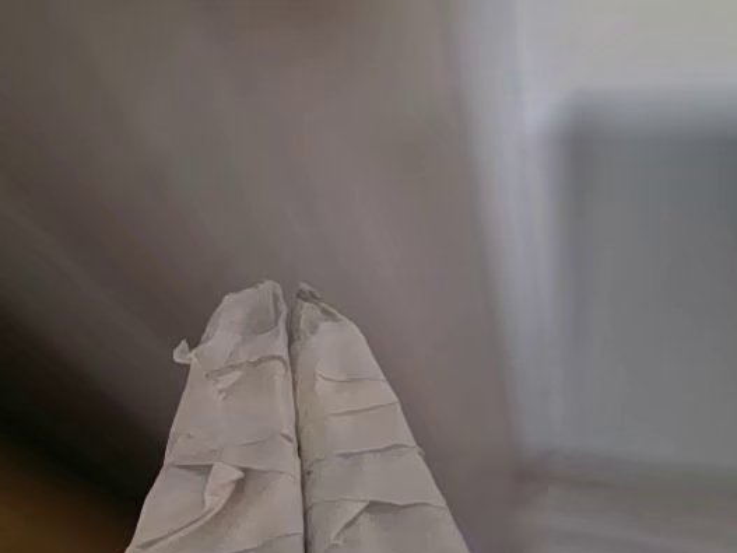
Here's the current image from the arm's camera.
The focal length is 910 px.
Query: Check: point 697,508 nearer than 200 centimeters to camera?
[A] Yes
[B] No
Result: [A] Yes
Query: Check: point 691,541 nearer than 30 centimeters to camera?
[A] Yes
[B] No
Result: [B] No
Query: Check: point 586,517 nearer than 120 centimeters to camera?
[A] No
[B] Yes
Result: [B] Yes
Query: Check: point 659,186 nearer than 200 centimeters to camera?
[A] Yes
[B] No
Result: [A] Yes
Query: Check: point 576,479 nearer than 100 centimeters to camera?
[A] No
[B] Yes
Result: [B] Yes
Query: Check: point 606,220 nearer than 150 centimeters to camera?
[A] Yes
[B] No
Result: [A] Yes
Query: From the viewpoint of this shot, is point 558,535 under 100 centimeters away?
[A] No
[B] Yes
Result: [B] Yes
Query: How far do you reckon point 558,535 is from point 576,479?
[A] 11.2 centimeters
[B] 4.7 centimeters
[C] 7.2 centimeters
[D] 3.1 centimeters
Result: [B] 4.7 centimeters
